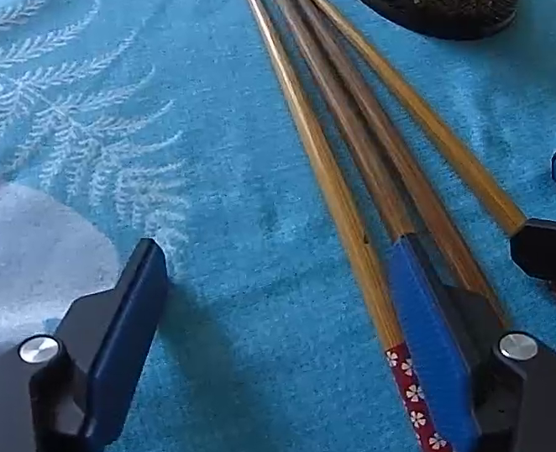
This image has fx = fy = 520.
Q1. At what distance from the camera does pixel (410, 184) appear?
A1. About 146 millimeters.

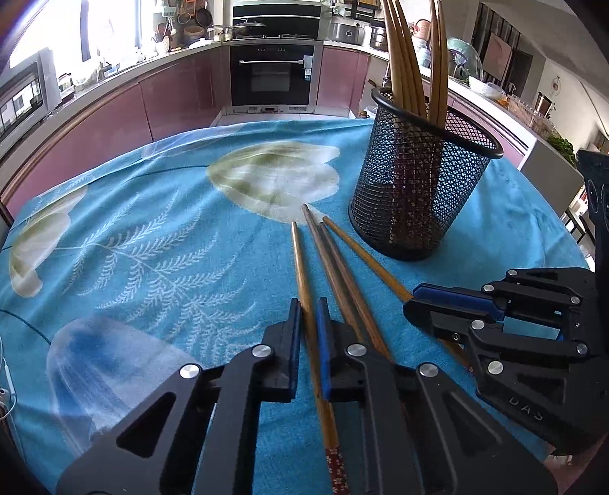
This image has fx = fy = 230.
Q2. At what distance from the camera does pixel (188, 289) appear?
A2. About 130 millimeters.

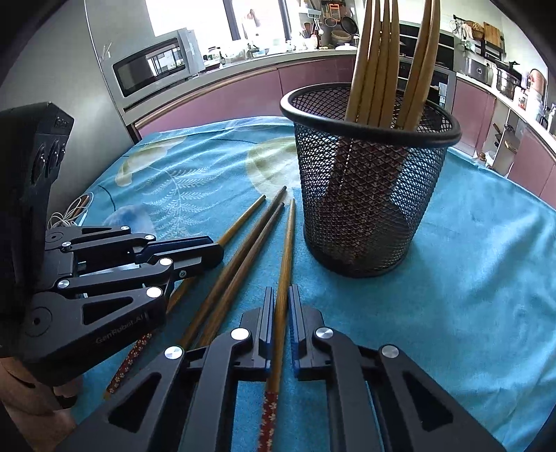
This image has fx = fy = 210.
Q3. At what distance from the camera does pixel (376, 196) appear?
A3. About 83 millimeters.

